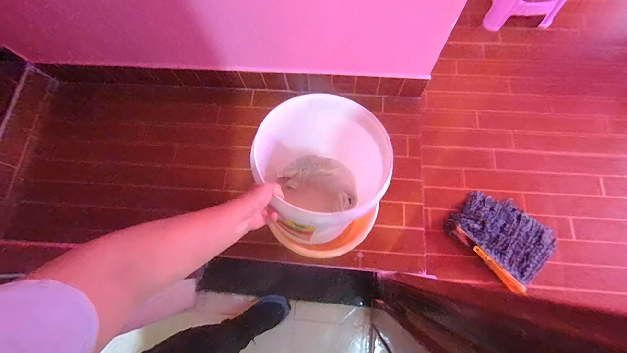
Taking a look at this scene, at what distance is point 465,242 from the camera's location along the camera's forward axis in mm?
1130

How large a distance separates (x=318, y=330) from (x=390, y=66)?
1.010 metres

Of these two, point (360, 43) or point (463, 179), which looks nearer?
point (360, 43)

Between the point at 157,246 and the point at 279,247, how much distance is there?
754mm

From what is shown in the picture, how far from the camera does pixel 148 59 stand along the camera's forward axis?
119.1cm

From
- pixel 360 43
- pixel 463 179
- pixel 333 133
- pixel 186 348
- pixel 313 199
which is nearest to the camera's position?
pixel 186 348

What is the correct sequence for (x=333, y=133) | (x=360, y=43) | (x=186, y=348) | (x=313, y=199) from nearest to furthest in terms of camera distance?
(x=186, y=348), (x=333, y=133), (x=313, y=199), (x=360, y=43)

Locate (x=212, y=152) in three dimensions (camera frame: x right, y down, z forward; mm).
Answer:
(-483, -117, 1362)

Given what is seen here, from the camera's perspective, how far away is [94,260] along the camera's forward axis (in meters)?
0.261

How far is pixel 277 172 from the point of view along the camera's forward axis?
791 mm

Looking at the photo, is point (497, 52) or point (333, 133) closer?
point (333, 133)

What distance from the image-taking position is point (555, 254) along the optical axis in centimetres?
127.0

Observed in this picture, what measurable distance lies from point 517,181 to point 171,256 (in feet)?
4.654

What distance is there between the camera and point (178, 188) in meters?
1.177

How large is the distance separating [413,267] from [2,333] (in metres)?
1.049

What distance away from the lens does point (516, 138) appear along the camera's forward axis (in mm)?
1276

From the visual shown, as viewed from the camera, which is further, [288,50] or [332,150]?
[288,50]

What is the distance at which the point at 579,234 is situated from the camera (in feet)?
4.002

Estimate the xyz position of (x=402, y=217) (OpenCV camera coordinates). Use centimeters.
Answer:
(36.5, 16.7, 113.9)

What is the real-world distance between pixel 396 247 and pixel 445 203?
1.149 ft

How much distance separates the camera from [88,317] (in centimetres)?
21.4

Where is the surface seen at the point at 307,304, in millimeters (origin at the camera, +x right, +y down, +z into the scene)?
(-18, 416, 910)

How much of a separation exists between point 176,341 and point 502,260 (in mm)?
1218
